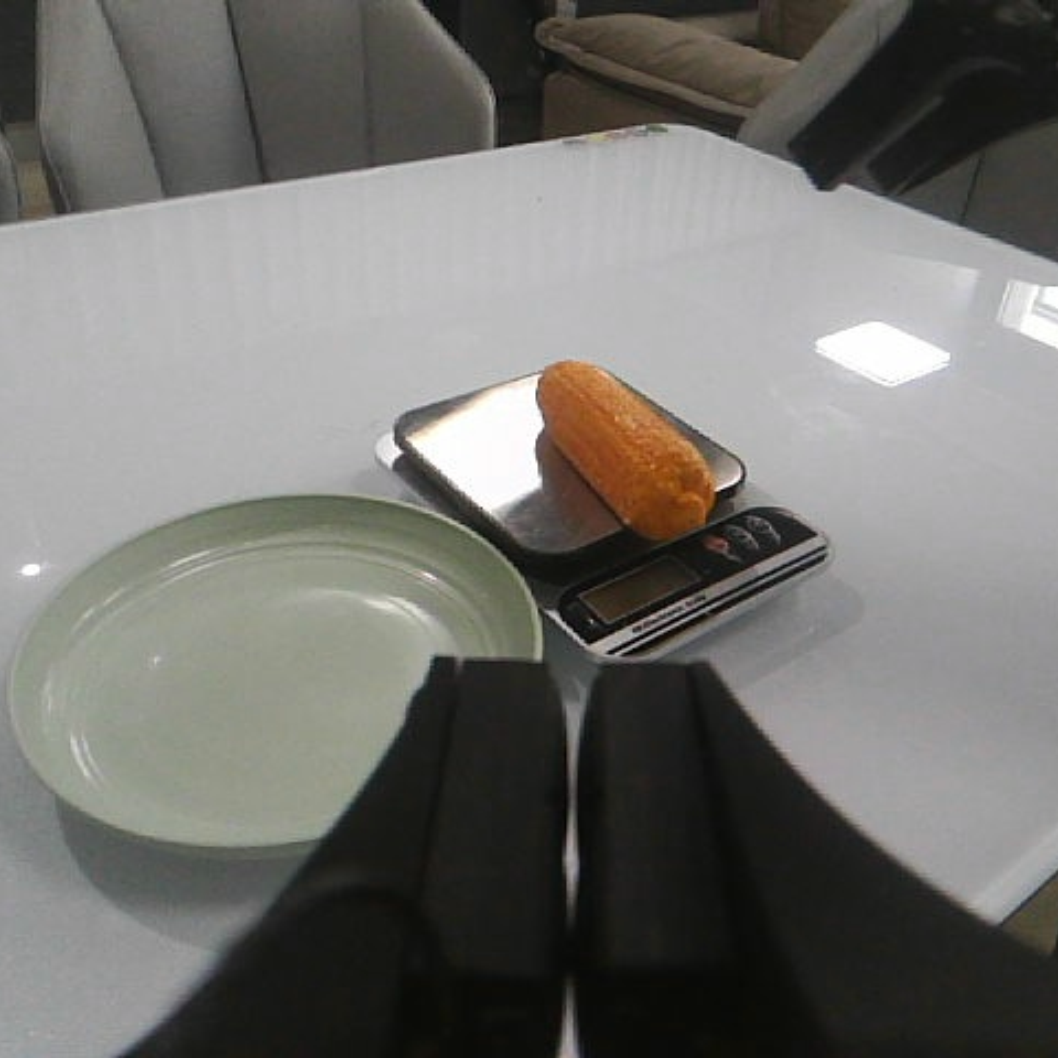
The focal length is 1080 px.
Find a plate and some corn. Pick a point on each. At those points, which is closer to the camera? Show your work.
Plate: pixel (214, 684), depth ≈ 43.2 cm
Corn: pixel (627, 450), depth ≈ 47.6 cm
Comparison: 43.2 < 47.6
Closer: plate
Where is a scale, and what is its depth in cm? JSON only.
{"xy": [631, 596], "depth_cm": 47.1}
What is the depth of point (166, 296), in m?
0.75
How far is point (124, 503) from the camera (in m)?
0.55
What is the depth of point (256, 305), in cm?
75.0
